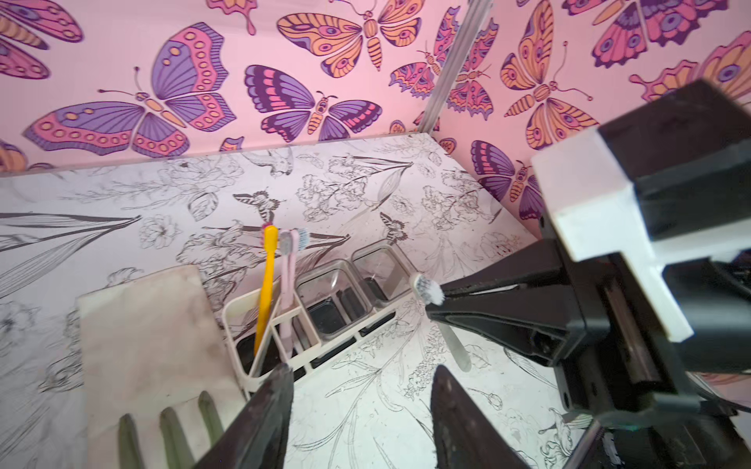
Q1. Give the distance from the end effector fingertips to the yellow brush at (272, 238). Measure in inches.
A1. 6.8 inches

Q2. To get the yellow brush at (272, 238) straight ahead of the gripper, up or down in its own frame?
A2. down

